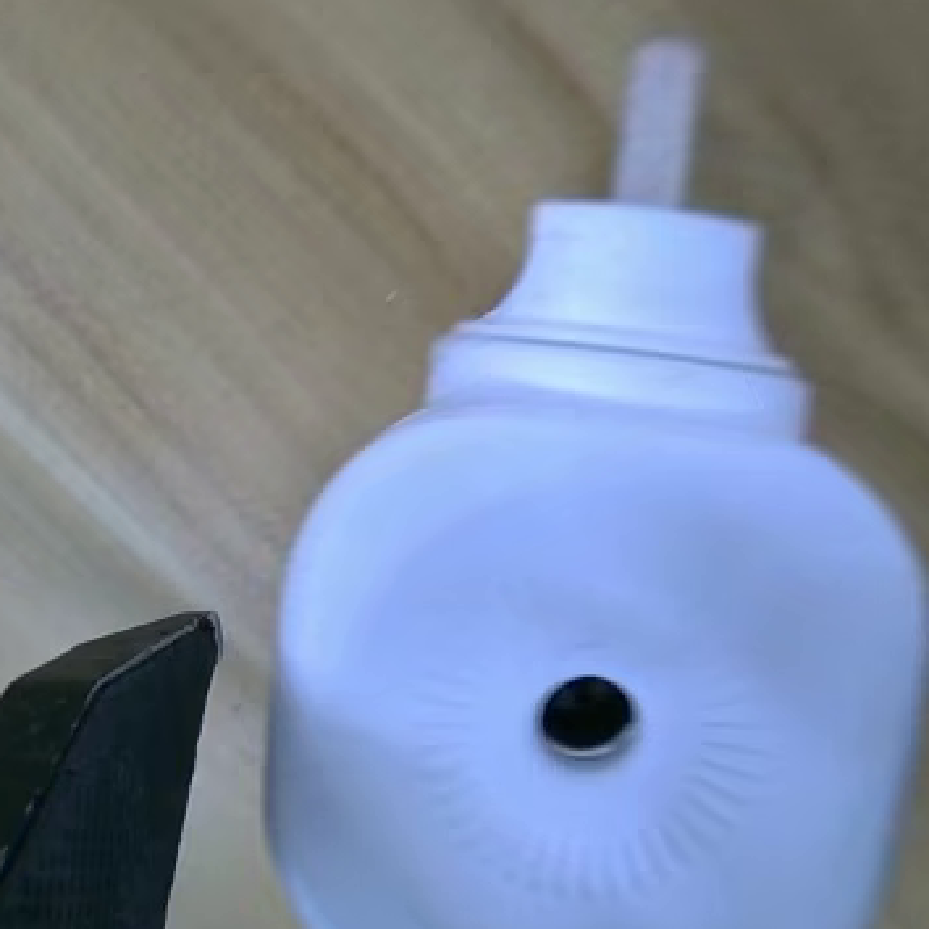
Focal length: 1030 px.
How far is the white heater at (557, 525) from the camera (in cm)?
8.9
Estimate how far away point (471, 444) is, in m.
0.086
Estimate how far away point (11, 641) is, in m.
0.138
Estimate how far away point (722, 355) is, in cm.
9.6
